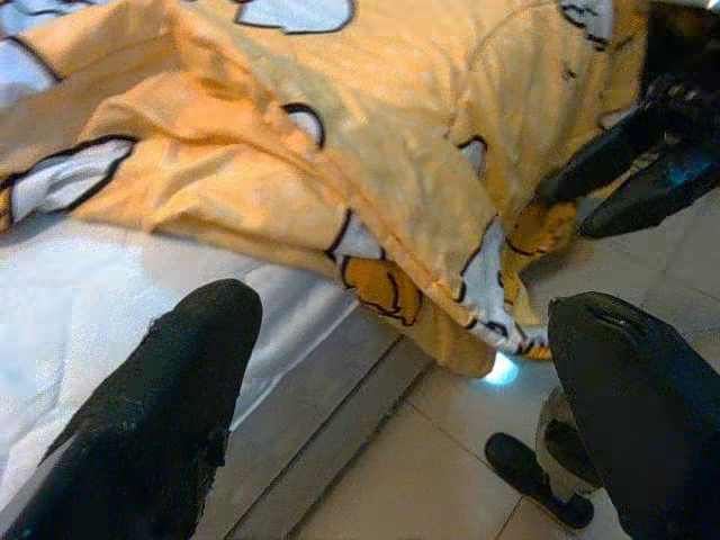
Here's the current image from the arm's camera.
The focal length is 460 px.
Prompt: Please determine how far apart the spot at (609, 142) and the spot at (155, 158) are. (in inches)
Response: I'd say 11.9 inches.

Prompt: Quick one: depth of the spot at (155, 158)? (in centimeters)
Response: The spot at (155, 158) sits about 33.8 centimeters away.

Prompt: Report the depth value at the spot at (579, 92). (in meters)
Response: Roughly 0.576 meters.

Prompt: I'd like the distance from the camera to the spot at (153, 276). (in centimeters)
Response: The camera is 34.0 centimeters from the spot at (153, 276).

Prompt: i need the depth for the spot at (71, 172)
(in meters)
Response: Somewhere near 0.330 meters.

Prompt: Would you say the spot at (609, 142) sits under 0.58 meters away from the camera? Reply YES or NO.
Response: YES

